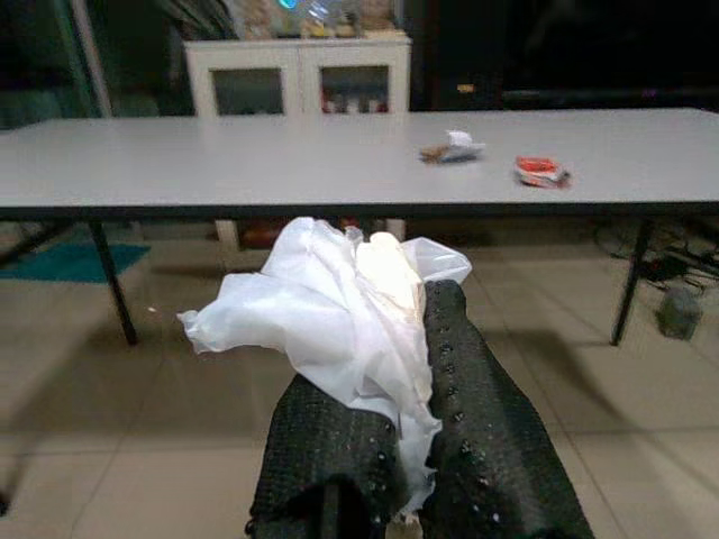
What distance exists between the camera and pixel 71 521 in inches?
36.01

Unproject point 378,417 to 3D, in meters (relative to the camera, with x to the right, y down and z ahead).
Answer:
(0.002, 0.021, 0.062)

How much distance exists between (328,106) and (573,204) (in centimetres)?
113.3

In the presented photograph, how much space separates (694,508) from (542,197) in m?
0.785

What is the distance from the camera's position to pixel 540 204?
576 mm

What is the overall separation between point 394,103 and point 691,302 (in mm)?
1087

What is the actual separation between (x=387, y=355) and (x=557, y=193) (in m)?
0.594

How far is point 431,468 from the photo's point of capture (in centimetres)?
6.1

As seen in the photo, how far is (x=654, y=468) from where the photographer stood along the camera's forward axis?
3.226 feet

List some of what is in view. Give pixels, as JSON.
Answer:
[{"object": "white plastic wad", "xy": [336, 308]}]

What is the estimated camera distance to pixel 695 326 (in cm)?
140.8

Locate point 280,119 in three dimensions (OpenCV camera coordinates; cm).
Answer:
(-19.4, -35.0, 109.9)

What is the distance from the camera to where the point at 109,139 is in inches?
37.92

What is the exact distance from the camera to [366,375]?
0.065 m

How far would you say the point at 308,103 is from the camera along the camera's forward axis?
1.491 meters
